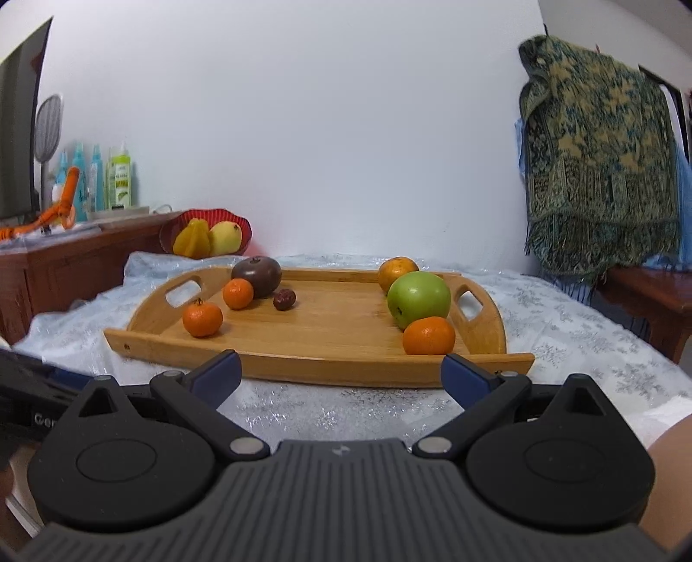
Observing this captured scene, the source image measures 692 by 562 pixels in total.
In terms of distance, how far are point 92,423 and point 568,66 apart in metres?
1.00

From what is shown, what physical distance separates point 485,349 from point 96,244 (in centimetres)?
62.8

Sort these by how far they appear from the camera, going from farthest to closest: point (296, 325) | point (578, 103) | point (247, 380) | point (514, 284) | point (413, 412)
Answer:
point (578, 103)
point (514, 284)
point (296, 325)
point (247, 380)
point (413, 412)

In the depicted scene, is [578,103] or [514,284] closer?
[514,284]

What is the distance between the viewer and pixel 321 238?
811 millimetres

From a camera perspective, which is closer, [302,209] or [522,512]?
[522,512]

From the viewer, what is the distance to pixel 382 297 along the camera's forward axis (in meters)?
0.40

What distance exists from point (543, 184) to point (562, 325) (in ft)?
1.61

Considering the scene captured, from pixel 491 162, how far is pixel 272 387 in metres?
0.75

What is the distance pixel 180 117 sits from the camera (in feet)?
2.50

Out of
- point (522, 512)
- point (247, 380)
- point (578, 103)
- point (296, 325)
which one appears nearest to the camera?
point (522, 512)

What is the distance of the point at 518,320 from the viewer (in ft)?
1.12

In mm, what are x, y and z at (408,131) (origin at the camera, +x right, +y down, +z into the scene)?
(160, -356, 728)

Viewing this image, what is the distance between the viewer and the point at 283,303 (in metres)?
0.35

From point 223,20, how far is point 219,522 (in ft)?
3.53

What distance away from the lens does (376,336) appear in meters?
0.30

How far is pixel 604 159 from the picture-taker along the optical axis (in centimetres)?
58.2

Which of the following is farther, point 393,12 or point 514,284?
point 393,12

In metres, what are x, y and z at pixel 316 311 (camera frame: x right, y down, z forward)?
(-0.030, 0.039, 0.357)

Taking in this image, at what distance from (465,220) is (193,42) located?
94.5cm

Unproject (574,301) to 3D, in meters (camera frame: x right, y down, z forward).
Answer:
(0.379, 0.043, 0.427)

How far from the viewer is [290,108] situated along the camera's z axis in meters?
0.74

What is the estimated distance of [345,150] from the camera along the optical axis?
0.75 meters
